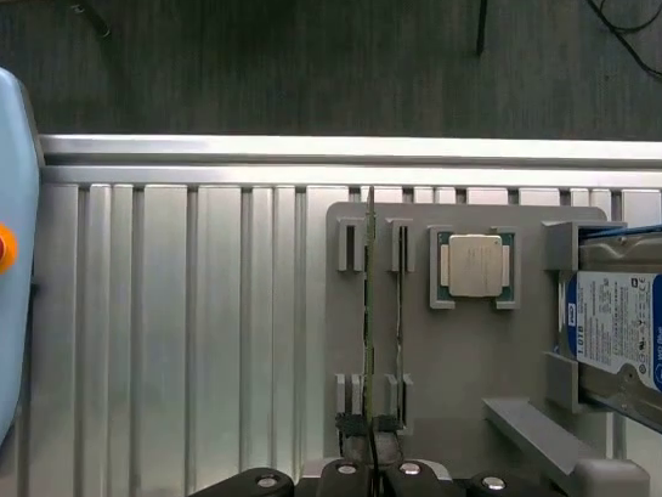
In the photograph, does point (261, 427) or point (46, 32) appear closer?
point (261, 427)

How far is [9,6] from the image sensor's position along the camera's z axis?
1217 mm

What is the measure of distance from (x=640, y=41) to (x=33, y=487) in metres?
1.56

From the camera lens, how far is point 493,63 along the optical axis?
1.23 metres

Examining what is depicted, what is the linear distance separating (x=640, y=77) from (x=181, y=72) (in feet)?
3.94

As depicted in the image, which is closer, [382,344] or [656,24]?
[382,344]

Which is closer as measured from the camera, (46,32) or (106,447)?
(106,447)

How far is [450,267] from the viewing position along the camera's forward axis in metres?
0.33

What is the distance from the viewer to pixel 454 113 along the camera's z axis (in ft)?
4.00

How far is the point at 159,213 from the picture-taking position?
0.35 meters

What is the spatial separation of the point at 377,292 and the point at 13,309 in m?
0.24

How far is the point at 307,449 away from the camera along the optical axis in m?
0.35

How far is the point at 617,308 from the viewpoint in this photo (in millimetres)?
268

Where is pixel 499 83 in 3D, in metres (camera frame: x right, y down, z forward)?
(0.439, -0.429, 1.228)

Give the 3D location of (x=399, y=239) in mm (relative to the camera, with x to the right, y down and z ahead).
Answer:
(46, -6, 324)

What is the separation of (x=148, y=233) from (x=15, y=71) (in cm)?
116.2

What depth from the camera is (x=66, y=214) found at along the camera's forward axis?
1.157 feet

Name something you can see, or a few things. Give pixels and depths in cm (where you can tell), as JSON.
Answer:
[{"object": "slatted metal table", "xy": [188, 356], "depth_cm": 35.2}, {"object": "blue-labelled hard drive", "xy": [637, 343], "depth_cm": 25.1}, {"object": "grey parts holder", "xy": [467, 368], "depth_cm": 34.2}, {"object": "ram", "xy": [369, 320]}, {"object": "square silver processor", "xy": [475, 265], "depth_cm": 33.2}]
